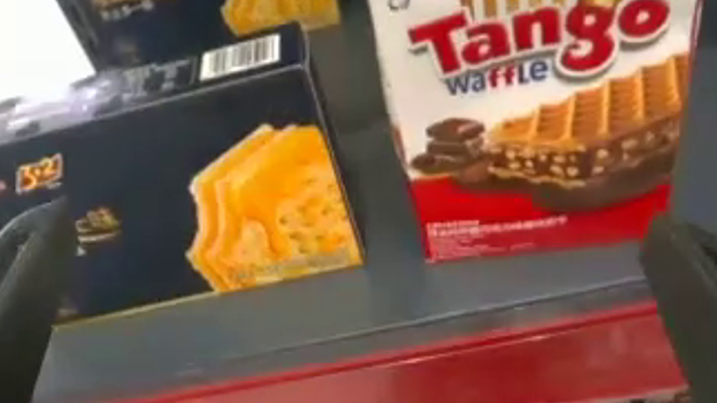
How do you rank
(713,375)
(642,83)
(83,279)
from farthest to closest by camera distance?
(83,279), (642,83), (713,375)

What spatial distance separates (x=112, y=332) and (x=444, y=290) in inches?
6.11

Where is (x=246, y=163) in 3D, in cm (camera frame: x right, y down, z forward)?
(-4.3, -1.4, 28.1)

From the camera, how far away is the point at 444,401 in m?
0.295

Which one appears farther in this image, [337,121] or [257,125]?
[337,121]

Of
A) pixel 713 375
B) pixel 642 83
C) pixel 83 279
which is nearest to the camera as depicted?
pixel 713 375

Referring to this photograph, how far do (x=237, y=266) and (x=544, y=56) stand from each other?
0.155 metres

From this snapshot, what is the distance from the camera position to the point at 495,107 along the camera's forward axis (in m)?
0.256

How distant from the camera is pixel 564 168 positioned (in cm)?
27.4

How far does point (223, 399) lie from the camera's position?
29.9 centimetres

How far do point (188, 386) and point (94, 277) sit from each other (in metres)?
0.067

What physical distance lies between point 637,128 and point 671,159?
2.1 centimetres

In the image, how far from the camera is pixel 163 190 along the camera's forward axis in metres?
0.287

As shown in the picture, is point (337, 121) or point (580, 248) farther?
point (337, 121)

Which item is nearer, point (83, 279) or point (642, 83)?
point (642, 83)

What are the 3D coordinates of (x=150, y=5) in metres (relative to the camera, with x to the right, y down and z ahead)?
(-0.131, -0.123, 0.464)

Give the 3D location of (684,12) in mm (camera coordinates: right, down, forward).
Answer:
(96, -55, 230)

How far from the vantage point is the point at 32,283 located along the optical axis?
0.340 ft

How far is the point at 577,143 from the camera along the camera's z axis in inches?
10.45

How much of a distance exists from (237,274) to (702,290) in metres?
0.243

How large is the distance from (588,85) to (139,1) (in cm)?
31.3

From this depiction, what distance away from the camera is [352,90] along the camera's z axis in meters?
0.422

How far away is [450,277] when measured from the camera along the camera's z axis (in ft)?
1.017
